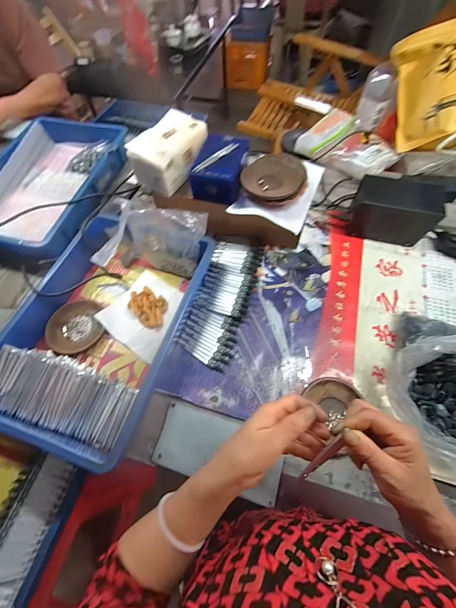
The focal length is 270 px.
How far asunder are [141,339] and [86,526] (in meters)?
0.654

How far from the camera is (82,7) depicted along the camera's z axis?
1.758 meters

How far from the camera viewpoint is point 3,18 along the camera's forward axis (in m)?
0.784

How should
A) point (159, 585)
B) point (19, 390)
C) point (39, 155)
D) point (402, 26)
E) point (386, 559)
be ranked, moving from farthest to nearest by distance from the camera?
point (402, 26), point (39, 155), point (19, 390), point (159, 585), point (386, 559)

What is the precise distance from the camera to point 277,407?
1.030ft

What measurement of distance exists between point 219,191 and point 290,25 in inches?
68.40

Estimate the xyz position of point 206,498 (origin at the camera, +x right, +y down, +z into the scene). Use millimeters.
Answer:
(-23, 206, 286)

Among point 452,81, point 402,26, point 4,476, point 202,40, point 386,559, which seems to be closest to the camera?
point 386,559

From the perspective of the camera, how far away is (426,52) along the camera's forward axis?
2.105ft

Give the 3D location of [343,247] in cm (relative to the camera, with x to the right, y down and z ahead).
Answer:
(26.4, -12.9, 61.8)

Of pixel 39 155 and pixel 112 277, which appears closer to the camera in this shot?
pixel 112 277

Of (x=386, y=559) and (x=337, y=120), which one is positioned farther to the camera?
(x=337, y=120)

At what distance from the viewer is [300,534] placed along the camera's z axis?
27.1 centimetres

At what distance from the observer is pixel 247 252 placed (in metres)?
0.605

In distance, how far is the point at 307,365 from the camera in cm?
49.4

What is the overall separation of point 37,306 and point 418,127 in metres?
0.943

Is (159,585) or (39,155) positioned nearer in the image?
(159,585)

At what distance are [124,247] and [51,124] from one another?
19.72 inches

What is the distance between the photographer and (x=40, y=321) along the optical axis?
0.515m

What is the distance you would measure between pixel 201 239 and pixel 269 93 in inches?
48.32

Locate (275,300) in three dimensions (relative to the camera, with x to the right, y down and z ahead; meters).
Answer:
(0.100, -0.007, 0.565)

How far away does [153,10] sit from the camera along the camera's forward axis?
1258 mm

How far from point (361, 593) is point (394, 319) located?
0.424 metres
